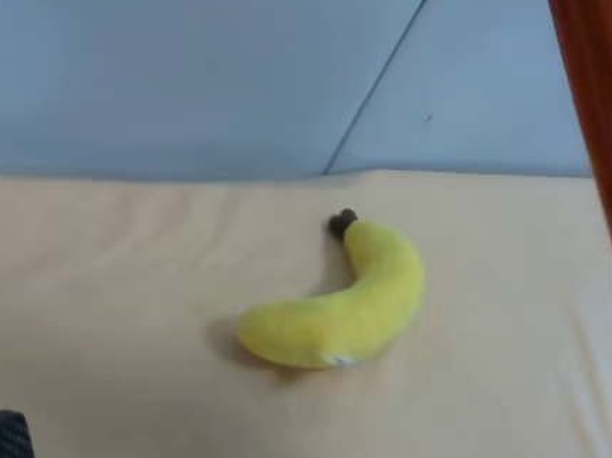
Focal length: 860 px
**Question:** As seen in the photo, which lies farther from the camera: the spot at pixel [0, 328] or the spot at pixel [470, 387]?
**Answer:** The spot at pixel [470, 387]

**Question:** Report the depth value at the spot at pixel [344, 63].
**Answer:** About 652 mm

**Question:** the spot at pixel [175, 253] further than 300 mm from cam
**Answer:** Yes

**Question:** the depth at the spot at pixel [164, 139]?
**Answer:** About 637 mm

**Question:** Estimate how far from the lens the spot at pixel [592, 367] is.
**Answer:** About 679 mm

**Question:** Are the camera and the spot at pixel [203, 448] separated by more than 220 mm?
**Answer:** Yes

